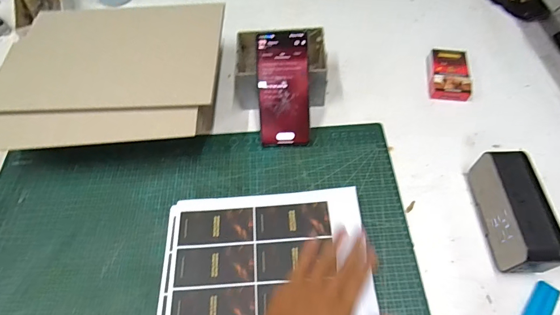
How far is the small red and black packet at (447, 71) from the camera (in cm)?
56.3
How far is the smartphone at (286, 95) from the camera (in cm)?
48.8
